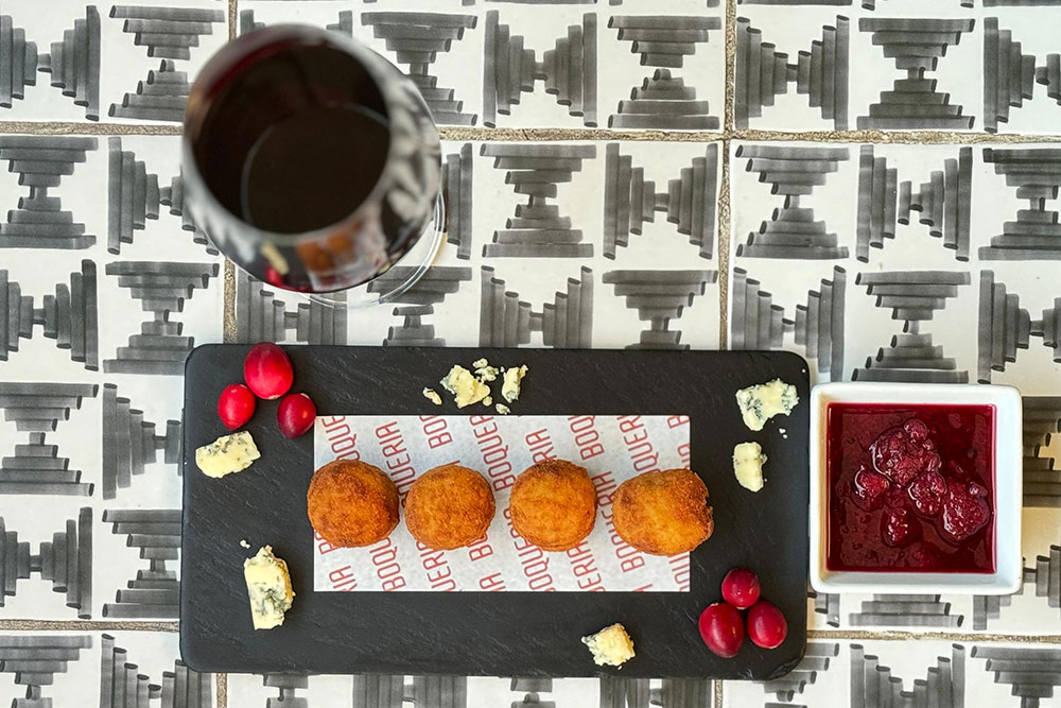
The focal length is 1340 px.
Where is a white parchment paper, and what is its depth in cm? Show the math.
Pixel: (501, 466)
Edge pixels: (316, 539), (685, 466)
Apparent span = sqrt((685 - 316)^2 + (539 - 466)^2) = 376 px
Physical span ≈ 15.7 cm
Depth = focal length * physical span / apparent span = 1340 * 15.7 / 376 = 56.0 cm
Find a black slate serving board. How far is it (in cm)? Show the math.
Pixel: (486, 617)
Edge pixels: (185, 536), (804, 506)
Apparent span = sqrt((804 - 185)^2 + (536 - 506)^2) = 620 px
Physical span ≈ 26.0 cm
Depth = focal length * physical span / apparent span = 1340 * 26.0 / 620 = 56.2 cm
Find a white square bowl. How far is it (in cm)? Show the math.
Pixel: (1001, 493)
Edge pixels: (812, 442), (1020, 529)
Apparent span = sqrt((1020 - 812)^2 + (529 - 442)^2) = 225 px
Physical span ≈ 8.9 cm
Depth = focal length * physical span / apparent span = 1340 * 8.9 / 225 = 53.0 cm
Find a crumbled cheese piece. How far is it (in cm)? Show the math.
Pixel: (267, 588)
Edge pixels: (263, 547), (271, 628)
Apparent span = sqrt((271 - 263)^2 + (628 - 547)^2) = 81 px
Physical span ≈ 3.4 cm
Depth = focal length * physical span / apparent span = 1340 * 3.4 / 81 = 56.2 cm
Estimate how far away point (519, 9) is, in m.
0.567
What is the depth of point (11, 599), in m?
0.569
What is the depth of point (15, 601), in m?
0.569
